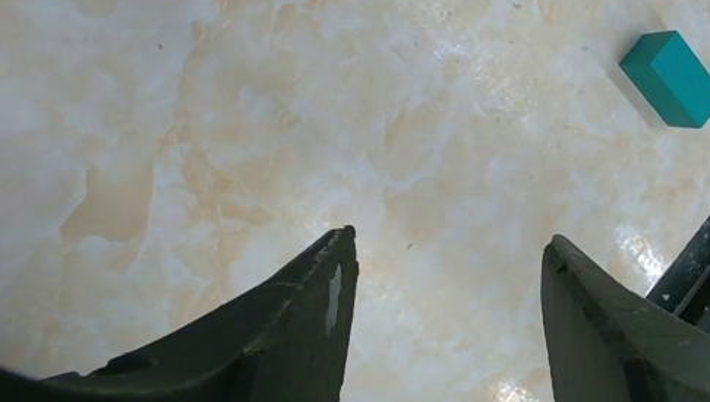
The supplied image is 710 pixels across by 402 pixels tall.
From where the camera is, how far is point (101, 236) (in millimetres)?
271

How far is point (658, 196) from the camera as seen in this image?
342 mm

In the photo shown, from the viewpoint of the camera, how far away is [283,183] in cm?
28.6

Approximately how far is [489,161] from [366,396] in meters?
0.13

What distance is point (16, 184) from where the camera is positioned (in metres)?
0.26

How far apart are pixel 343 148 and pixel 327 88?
28 millimetres

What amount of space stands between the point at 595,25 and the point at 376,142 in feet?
0.44

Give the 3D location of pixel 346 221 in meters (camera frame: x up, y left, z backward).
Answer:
(-0.009, 0.003, -0.297)

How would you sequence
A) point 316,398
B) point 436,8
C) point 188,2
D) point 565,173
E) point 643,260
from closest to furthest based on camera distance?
point 316,398, point 188,2, point 436,8, point 565,173, point 643,260

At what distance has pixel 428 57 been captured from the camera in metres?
0.29

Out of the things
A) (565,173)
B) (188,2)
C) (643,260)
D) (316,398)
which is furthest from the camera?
(643,260)

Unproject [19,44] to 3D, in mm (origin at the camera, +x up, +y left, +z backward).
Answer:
(59, 124, -252)

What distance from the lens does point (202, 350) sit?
3.31 inches

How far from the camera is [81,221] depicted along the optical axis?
0.27m

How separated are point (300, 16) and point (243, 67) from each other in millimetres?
33

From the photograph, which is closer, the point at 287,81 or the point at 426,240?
the point at 287,81

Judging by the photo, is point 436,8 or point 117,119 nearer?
point 117,119

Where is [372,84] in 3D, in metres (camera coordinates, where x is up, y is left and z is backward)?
(0.054, -0.009, -0.289)

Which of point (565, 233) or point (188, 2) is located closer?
point (188, 2)

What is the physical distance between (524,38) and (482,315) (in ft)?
0.47

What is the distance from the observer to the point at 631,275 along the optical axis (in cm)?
34.5

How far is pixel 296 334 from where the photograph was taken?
9.5 cm

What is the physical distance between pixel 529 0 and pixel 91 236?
22.5cm
